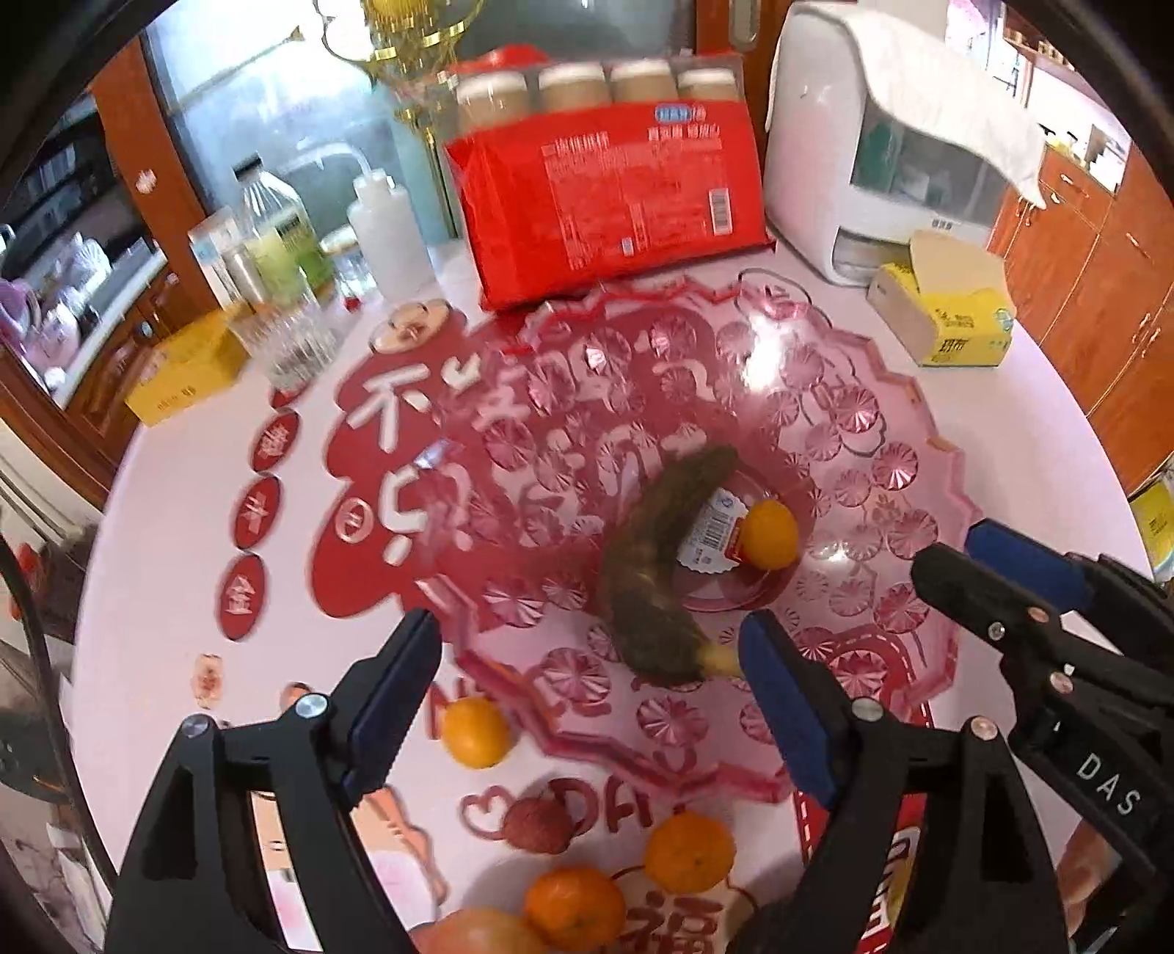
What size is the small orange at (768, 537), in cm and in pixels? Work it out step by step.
True size ≈ 3.8 cm
Edges: (762, 572), (776, 500)
Size in the image = sqrt((776 - 762)^2 + (572 - 500)^2) = 73 px
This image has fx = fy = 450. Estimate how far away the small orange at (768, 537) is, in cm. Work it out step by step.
Depth = focal length * true size / size in the image = 450 * 3.8 / 73 = 23.4 cm
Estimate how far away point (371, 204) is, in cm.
30.5
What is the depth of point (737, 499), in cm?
25.2
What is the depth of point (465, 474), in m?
0.20
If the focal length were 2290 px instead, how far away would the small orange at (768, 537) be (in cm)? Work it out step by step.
Depth = focal length * true size / size in the image = 2290 * 3.8 / 73 = 119.2 cm
